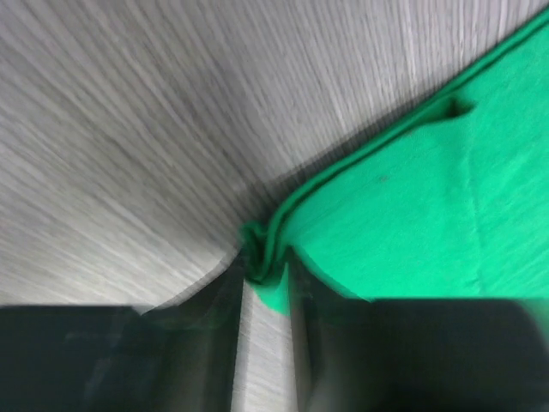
Less than 100 millimeters between the lens and the bunched green hem located at column 266, row 257?
(a) No
(b) Yes
-> (a) No
Less than 30 millimeters between the lens and the surface at column 235, row 305?
(a) Yes
(b) No
-> (b) No
Less than 300 millimeters between the lens and the surface at column 480, row 230?
(a) No
(b) Yes
-> (b) Yes
Less than 300 millimeters between the lens and the surface at column 255, row 158?
(a) Yes
(b) No
-> (a) Yes
Less than 280 millimeters between the lens and the surface at column 44, row 263?
(a) No
(b) Yes
-> (b) Yes
